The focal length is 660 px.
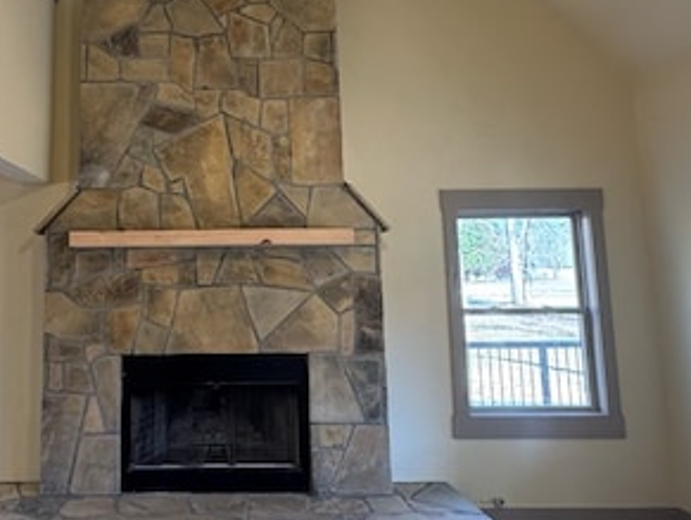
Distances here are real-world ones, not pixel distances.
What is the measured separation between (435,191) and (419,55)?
3.17ft

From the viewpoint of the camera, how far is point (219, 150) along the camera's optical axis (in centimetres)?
427

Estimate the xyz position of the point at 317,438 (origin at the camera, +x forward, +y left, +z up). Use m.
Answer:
(4.27, 0.22, -1.08)

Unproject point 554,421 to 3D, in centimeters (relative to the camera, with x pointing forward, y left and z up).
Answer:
(478, -128, -101)

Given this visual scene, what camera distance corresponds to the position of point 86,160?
4.09m

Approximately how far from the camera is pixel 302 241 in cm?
419

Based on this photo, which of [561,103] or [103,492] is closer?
[103,492]

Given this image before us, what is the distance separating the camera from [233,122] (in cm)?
430

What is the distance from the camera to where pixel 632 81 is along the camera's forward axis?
499cm

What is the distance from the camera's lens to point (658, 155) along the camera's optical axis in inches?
189

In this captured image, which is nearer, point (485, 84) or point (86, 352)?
point (86, 352)

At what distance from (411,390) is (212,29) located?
2758 millimetres

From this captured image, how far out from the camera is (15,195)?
4.25m

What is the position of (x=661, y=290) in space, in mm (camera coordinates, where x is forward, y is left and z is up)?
(4914, -1992, -162)

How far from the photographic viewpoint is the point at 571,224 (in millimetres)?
4998

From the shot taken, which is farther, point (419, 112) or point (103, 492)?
point (419, 112)

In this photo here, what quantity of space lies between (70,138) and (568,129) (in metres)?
3.44

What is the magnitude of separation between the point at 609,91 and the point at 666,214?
0.92m

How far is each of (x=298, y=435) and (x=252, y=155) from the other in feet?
5.96

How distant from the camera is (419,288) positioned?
4.71m

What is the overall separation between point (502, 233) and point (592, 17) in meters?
1.54
